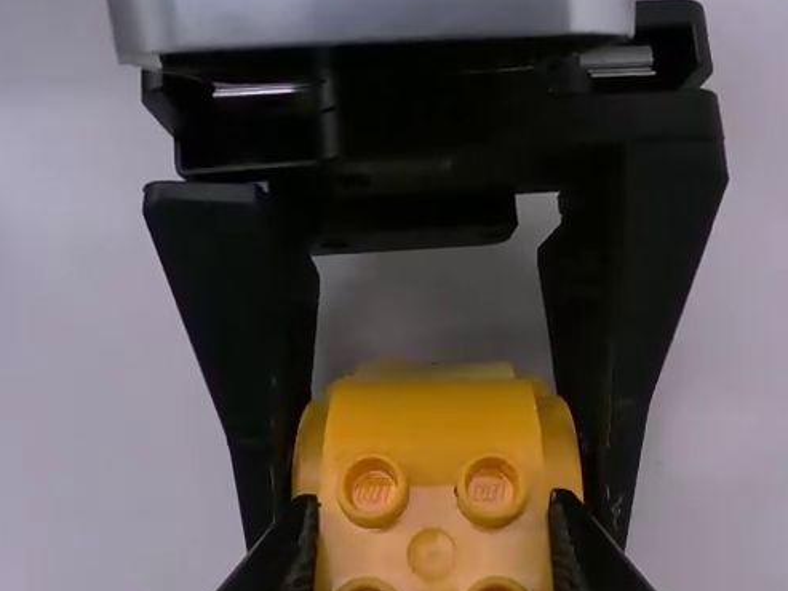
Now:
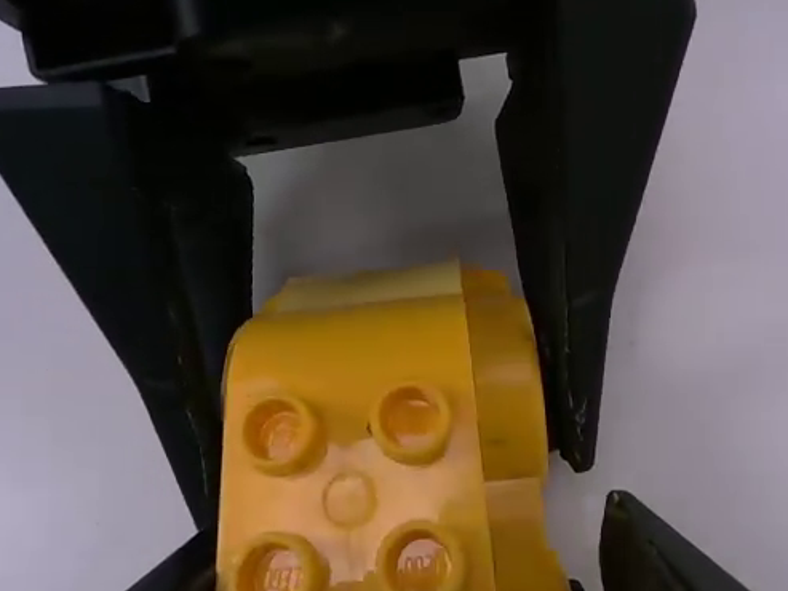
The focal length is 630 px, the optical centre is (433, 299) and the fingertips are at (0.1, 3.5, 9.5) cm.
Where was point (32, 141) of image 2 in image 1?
[192, 225]
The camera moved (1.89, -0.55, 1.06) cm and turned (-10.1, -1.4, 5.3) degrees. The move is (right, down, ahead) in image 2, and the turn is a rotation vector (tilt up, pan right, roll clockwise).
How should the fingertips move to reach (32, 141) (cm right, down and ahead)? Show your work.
In image 1: (192, 225)
Lens distortion: small
Corrected for the turn = (192, 225) rotated by (10.1, 1.4, -5.3) degrees = (191, 133)
Disparity in x = 191 - 32 = 159 px
Pixels from centre = 191 - 433 = -242 px
Depth = (focal length * move right - pixels from centre * move ahead) / disparity = (630 * 1.89 - (-242) * 1.06) / 159 = (1190.7 - (-256.52)) / 159 = 1447.22 / 159 = 9.1 cm
Right of the camera = (x - centre x) * depth / focal length = (32 - 433) * 9.1 / 630 = -5.8 cm
Down from the camera = (y - centre y) * depth / focal length = (141 - 299) * 9.1 / 630 = -2.3 cm
Offset = (right, down, depth) - fingertips = (-5.8, -2.3, 9.1) - (0.1, 3.5, 9.5) = (-5.9, -5.8, -0.4) cm
If I closed now, would that point be between the fingertips? no
